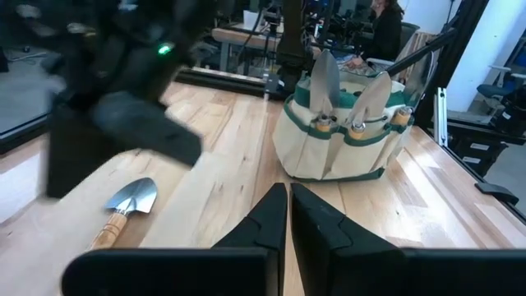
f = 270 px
From this vantage point, how far off is the outer handle at x=104, y=239 in centimetres? 26.2 centimeters
For the outer handle at x=104, y=239, what's the left/right correction for the gripper in centimetres? left 17.0 centimeters
Tool tip moves 40 centimeters along its heading. Still short of the silver blade at x=134, y=198 afterwards? True or false? false
Tell me the sideways offset of the silver blade at x=134, y=198 relative to the end effector. [centimetres] left 16.9 centimeters
